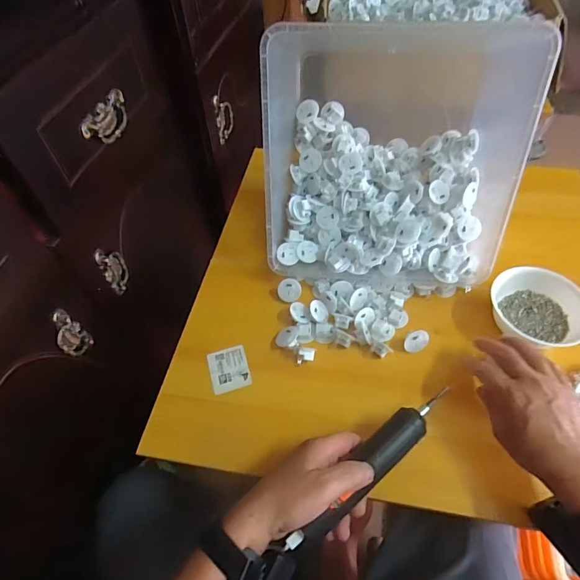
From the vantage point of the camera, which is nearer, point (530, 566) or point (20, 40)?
point (20, 40)

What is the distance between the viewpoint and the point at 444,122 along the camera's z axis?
565 mm

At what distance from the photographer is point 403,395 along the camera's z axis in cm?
48.6

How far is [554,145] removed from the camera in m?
1.591

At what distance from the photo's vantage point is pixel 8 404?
457 millimetres

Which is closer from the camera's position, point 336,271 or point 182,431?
point 182,431

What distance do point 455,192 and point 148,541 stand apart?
0.623 meters

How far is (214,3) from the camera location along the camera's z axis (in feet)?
2.044

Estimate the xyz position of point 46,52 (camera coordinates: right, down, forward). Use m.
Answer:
(-0.237, -0.231, 0.387)

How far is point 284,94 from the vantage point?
510 millimetres

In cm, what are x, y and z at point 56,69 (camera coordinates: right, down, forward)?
(-23.7, -22.4, 40.4)

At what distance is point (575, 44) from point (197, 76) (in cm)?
234.4

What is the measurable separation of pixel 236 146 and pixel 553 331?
0.641 metres

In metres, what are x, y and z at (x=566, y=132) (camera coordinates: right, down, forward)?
(1.088, -0.621, 1.564)

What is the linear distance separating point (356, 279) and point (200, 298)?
22.6cm

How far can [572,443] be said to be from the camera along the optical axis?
0.364 metres

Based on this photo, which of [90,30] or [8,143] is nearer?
[8,143]

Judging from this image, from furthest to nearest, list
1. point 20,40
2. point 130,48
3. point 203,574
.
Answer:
point 130,48 > point 20,40 > point 203,574

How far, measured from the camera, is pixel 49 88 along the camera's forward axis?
1.321 feet

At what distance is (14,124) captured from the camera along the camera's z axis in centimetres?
37.9

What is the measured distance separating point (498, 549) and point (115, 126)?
65.9 centimetres

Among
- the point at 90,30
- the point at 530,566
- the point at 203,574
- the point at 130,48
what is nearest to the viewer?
the point at 203,574
